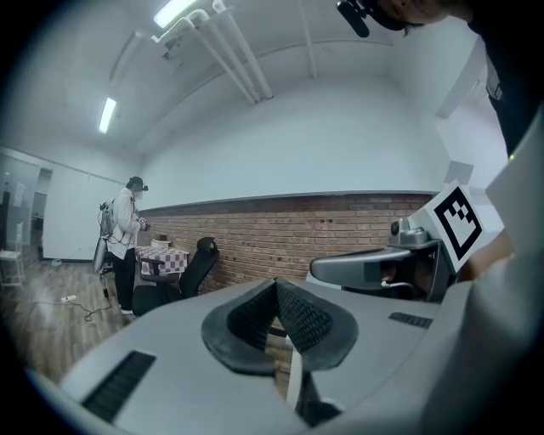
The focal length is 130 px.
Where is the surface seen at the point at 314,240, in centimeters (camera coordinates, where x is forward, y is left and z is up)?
(109.1, -35.8, -21.5)

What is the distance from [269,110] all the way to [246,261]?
1.77 meters

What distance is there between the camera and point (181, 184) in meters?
1.67

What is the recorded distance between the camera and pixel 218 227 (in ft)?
4.81

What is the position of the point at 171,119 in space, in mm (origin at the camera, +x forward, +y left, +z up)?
(1765, 1998, 1891)

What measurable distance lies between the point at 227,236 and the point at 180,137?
7.409 feet

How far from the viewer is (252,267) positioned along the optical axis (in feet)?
4.10

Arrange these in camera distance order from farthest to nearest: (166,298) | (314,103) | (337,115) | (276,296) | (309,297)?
(314,103), (337,115), (166,298), (276,296), (309,297)

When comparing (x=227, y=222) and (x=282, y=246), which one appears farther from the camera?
(x=227, y=222)

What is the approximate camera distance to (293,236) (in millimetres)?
1157

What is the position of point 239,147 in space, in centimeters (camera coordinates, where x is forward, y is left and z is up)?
(135.2, 39.1, 78.5)

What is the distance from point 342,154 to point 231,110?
1674 millimetres

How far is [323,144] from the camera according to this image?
1.03 m

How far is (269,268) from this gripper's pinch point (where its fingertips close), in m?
1.17

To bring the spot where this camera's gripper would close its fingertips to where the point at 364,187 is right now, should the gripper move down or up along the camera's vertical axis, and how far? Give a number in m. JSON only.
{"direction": "up", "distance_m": 0.276}

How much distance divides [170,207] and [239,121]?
5.849ft

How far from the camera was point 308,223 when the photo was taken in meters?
1.13

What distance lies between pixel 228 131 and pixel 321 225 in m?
1.62

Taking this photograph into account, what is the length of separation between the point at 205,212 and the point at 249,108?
1.52 metres

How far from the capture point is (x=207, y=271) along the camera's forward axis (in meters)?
1.02

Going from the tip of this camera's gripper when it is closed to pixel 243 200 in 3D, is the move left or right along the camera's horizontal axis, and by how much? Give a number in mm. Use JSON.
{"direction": "left", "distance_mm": 313}

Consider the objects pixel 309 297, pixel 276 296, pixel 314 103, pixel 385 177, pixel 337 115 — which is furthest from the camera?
pixel 314 103

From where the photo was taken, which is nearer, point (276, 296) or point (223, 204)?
point (276, 296)

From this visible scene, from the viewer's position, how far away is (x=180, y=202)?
1.62m

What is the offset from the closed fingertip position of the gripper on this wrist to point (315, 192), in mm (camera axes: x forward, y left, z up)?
(901, -338, 243)

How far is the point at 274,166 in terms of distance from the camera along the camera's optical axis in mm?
1162
